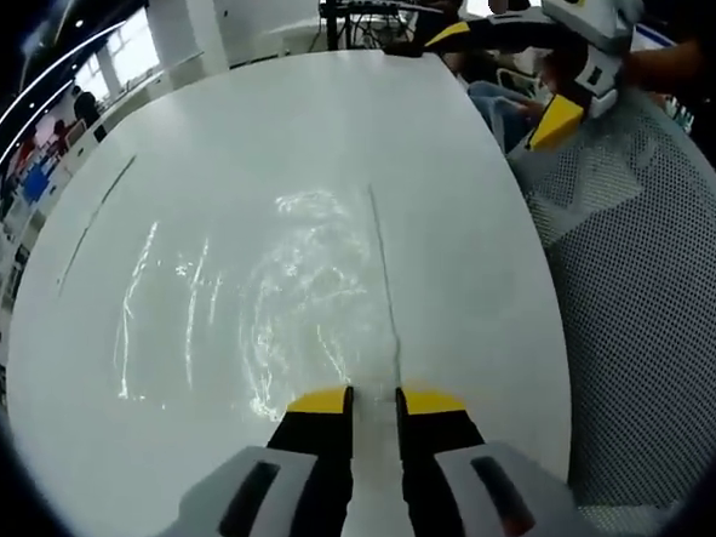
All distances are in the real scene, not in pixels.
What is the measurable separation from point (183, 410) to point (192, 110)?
0.54m

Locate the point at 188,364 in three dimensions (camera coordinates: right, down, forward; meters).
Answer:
(-0.114, 0.063, 0.135)

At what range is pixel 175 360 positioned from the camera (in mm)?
136

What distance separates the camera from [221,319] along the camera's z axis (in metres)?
0.15

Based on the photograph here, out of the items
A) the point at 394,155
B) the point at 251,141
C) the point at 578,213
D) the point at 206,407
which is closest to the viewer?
the point at 206,407

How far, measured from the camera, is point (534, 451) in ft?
0.31

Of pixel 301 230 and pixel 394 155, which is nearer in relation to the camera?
pixel 301 230

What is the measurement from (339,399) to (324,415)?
1.2 cm

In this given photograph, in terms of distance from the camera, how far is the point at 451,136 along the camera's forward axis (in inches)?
9.53

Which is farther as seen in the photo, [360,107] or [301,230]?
[360,107]

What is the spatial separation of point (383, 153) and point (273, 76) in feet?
1.32

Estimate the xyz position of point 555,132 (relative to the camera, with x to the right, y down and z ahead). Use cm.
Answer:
(12.1, -8.5, 10.8)

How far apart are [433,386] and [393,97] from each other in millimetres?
349

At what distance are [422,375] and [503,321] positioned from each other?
0.06 meters

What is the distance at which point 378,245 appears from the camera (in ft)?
0.57

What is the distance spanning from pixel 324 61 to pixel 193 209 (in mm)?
486

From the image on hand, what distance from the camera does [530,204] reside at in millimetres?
198

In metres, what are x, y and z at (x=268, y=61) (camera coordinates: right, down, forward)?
(-0.268, -0.590, 0.526)

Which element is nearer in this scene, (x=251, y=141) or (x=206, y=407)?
(x=206, y=407)

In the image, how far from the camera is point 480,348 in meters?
0.13

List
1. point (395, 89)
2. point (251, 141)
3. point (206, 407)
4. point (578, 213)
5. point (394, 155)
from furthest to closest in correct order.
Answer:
1. point (395, 89)
2. point (251, 141)
3. point (394, 155)
4. point (578, 213)
5. point (206, 407)

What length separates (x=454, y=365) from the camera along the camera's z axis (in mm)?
129

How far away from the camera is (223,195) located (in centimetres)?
21.3
